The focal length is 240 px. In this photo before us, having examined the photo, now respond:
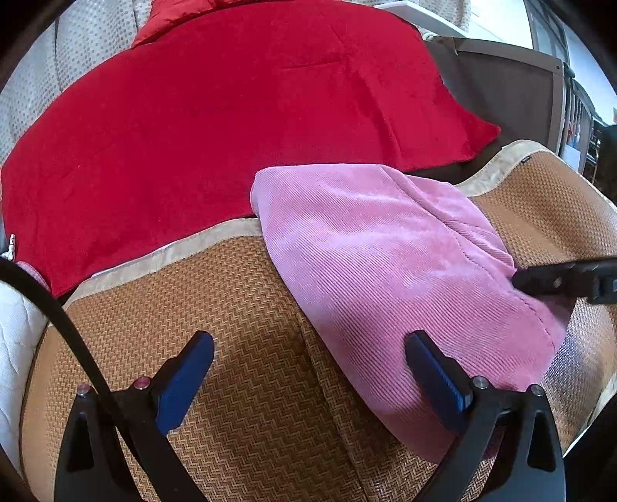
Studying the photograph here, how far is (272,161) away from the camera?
1.256ft

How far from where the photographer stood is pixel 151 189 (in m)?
0.363

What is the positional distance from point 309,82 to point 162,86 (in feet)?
1.039

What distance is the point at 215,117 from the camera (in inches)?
14.13

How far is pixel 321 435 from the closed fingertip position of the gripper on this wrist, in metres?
0.081

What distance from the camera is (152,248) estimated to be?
0.378 meters

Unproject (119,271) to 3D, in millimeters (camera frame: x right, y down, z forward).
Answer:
(-302, 9, 294)

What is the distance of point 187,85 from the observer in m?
0.334

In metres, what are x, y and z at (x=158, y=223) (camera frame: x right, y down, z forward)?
(-0.278, -0.078, 0.376)

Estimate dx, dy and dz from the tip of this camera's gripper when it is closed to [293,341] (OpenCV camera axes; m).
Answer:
(-0.011, 0.027, 0.056)

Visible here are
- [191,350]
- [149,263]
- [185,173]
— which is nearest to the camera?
[191,350]

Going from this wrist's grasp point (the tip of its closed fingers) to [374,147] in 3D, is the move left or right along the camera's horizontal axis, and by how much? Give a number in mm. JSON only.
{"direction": "right", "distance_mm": 125}

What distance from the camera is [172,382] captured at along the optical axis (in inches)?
2.73

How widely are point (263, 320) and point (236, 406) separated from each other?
8.0 cm

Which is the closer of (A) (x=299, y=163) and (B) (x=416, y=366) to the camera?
(B) (x=416, y=366)

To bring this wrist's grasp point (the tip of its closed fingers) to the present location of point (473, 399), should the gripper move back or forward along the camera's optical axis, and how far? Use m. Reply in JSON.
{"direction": "back", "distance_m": 0.072}

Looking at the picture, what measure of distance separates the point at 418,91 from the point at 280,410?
637mm

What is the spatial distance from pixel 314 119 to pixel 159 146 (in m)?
0.305

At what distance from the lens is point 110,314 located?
23.2 cm

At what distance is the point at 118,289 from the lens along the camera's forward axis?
26.4 centimetres

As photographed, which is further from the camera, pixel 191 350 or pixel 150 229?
pixel 150 229

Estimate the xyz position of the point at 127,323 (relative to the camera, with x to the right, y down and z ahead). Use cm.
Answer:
(-21.8, 7.0, 22.1)

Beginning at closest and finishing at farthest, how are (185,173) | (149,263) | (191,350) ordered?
(191,350) < (149,263) < (185,173)

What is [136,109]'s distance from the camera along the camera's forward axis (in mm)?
321

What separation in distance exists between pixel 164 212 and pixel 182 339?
0.927ft

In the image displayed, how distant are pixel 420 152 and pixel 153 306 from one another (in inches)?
20.92

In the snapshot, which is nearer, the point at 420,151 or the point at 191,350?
the point at 191,350
